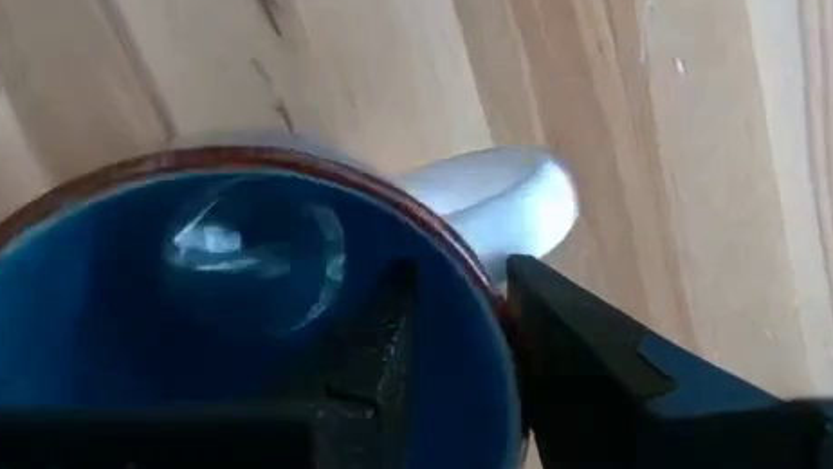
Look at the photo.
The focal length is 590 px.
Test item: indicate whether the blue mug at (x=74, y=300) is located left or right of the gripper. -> left
